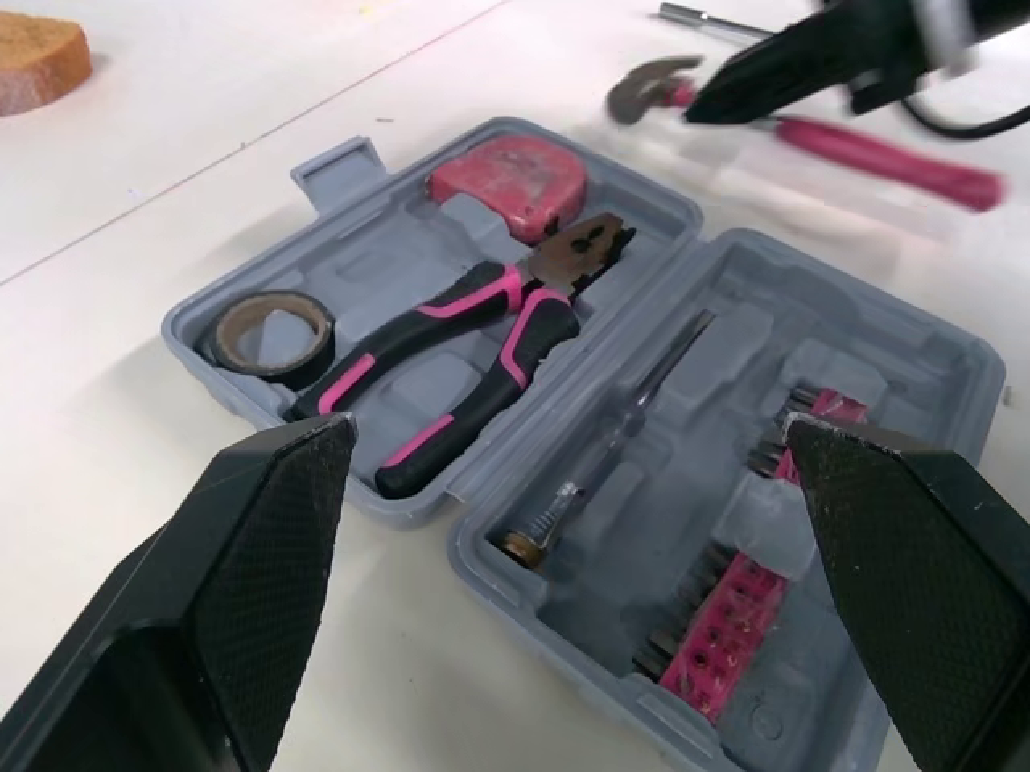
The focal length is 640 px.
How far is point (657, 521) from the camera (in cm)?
19.9
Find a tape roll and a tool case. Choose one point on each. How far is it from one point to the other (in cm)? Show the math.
Tape roll: at (251, 309), depth ≈ 23.8 cm
Tool case: at (795, 322), depth ≈ 25.4 cm
Difference in the image plane ≈ 21.0 cm
Depth difference = 25.4 - 23.8 = 1.6 cm
Total distance = √(difference in the image plane² + depth difference²) = √(21.0² + 1.6²) = 21.1 cm
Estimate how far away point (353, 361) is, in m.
0.221
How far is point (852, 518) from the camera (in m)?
0.085
